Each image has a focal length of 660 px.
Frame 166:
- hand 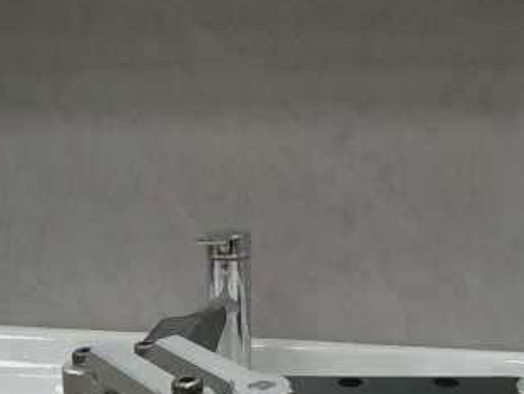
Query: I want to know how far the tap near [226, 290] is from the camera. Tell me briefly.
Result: I'd estimate 62.8 centimeters.
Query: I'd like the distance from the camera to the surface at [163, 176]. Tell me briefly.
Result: I'd estimate 73.7 centimeters.
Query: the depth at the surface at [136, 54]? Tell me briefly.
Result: Its depth is about 74.2 centimeters.
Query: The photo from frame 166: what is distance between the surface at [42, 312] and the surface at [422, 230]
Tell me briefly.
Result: Looks like 43.7 centimeters.
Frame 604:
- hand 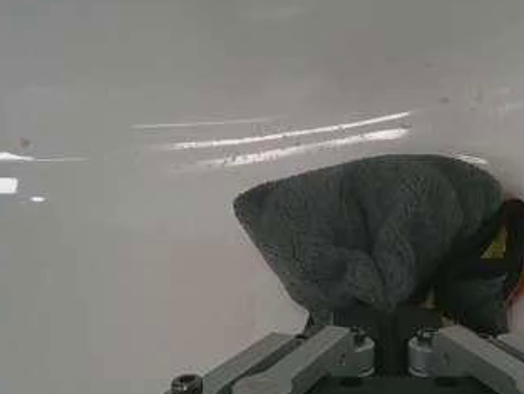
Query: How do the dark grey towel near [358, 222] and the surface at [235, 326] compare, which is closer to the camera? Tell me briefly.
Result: The dark grey towel near [358, 222] is in front.
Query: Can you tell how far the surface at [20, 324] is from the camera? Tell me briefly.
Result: About 29.6 centimeters.
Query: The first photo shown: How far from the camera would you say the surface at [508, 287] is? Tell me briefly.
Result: That's 64.2 centimeters.
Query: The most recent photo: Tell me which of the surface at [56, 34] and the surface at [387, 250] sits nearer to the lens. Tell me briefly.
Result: That would be the surface at [387, 250].
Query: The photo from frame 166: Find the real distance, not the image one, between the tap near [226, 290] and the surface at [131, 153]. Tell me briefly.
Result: Roughly 21.2 centimeters in a straight line.
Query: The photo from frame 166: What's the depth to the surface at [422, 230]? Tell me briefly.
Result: Roughly 66.3 centimeters from the viewpoint.
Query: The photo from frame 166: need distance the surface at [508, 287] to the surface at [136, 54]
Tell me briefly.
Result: Looks like 47.2 centimeters.
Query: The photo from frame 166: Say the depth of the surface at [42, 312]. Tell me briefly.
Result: The surface at [42, 312] sits about 78.0 centimeters away.
